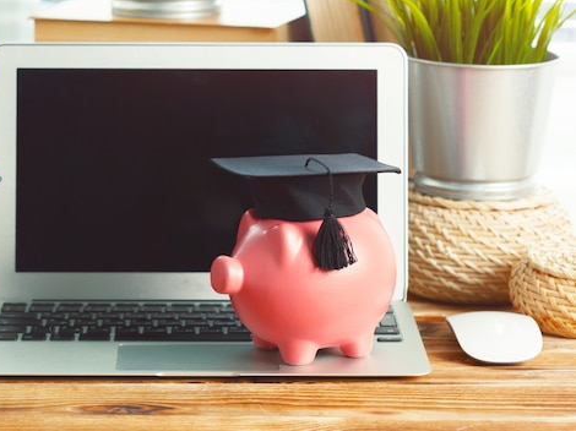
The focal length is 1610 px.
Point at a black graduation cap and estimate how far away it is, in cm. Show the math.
Pixel: (310, 195)
Edge pixels: (215, 158), (359, 212)
Size in the image = sqrt((359 - 215)^2 + (212 - 158)^2) = 154 px
Real size ≈ 9.9 cm
Depth = focal length * real size / size in the image = 1610 * 9.9 / 154 = 103.5 cm
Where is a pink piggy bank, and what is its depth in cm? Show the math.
Pixel: (306, 287)
Edge pixels: (211, 277), (390, 294)
Size in the image = sqrt((390 - 211)^2 + (294 - 277)^2) = 180 px
Real size ≈ 11.5 cm
Depth = focal length * real size / size in the image = 1610 * 11.5 / 180 = 102.9 cm
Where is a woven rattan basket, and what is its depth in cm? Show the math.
Pixel: (477, 244)
Edge pixels: (408, 266), (568, 217)
Size in the image = sqrt((568 - 408)^2 + (266 - 217)^2) = 167 px
Real size ≈ 12.2 cm
Depth = focal length * real size / size in the image = 1610 * 12.2 / 167 = 117.6 cm
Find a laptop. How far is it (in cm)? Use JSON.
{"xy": [167, 201], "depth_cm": 116.1}
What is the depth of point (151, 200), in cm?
116.1
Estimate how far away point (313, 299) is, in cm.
102.3
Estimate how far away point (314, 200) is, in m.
1.035
